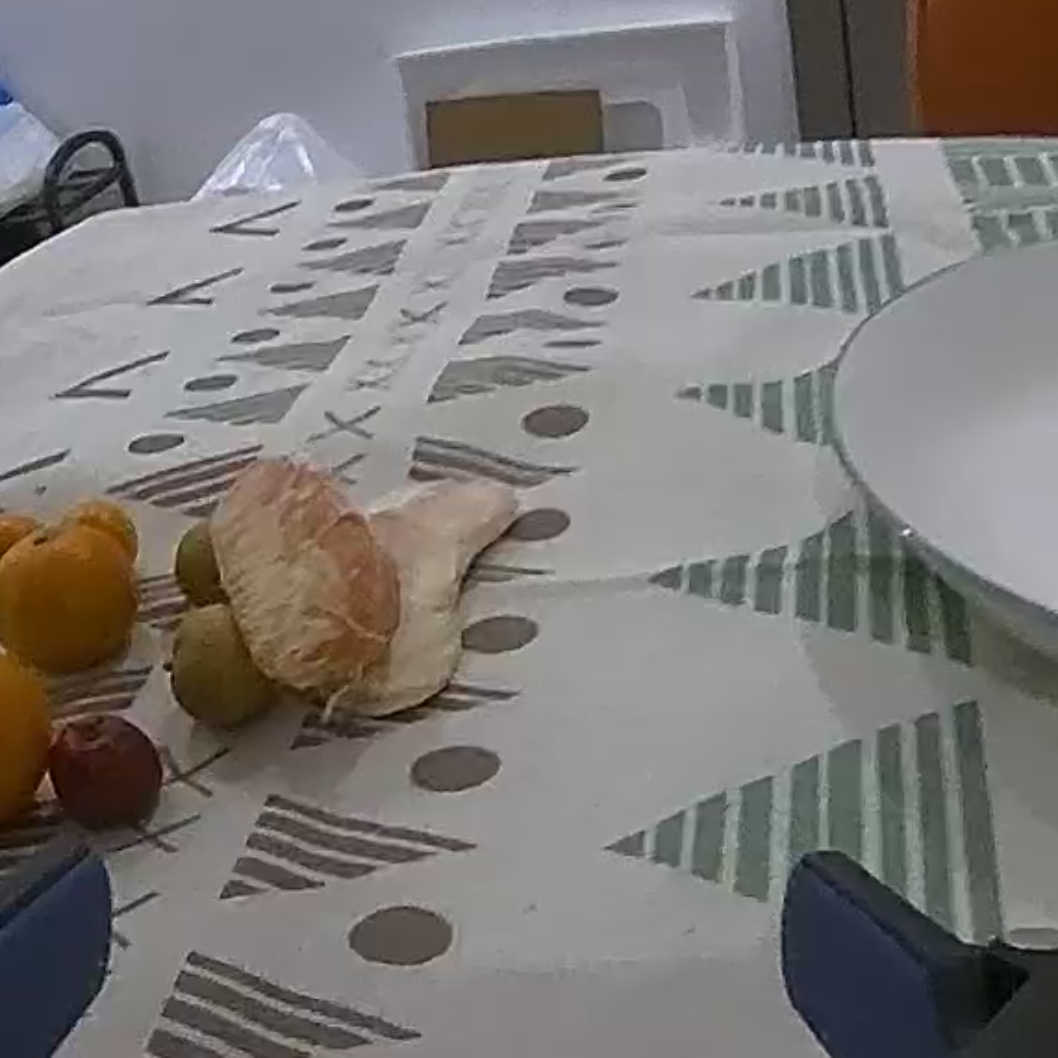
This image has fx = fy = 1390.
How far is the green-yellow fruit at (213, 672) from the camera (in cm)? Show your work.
True size ≈ 2.8 cm
Endpoints: (183, 619), (243, 725)
Size in the image = √((243 − 183)² + (725 − 619)²) = 122 px
Depth = focal length × true size ÷ size in the image = 1390 × 2.8 ÷ 122 = 31.9 cm
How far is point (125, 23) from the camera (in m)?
1.913
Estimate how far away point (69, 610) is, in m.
0.334
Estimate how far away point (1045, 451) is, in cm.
33.0
